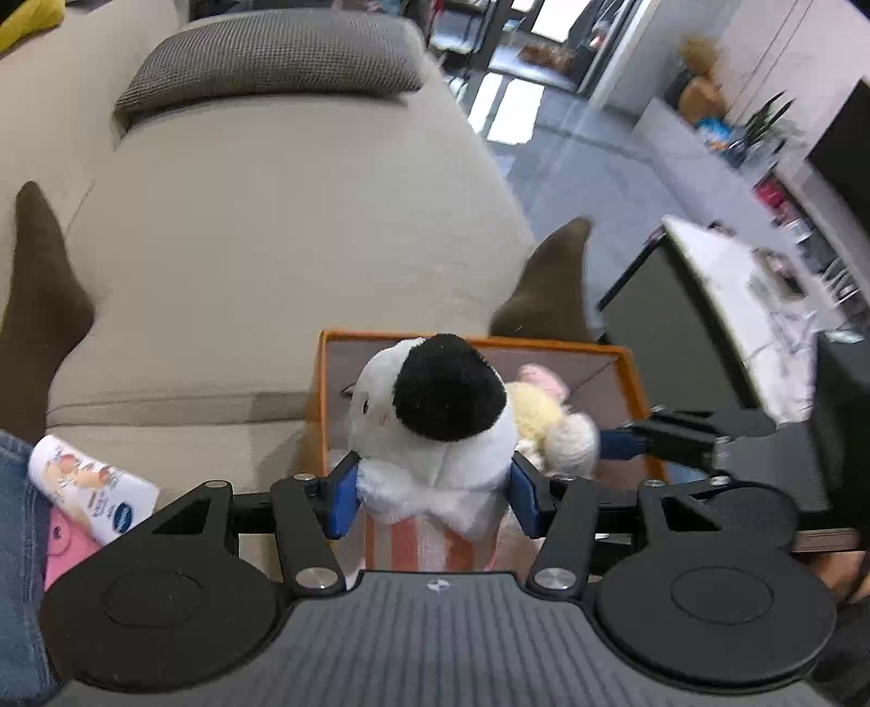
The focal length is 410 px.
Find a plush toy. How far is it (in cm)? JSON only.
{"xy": [433, 430], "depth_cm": 11.8}
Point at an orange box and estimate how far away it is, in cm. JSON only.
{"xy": [602, 381], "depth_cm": 28.7}
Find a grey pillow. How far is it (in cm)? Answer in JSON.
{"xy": [273, 50], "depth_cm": 42.8}
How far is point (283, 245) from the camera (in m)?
0.36
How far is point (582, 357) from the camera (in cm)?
25.7
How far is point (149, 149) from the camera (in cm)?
38.7
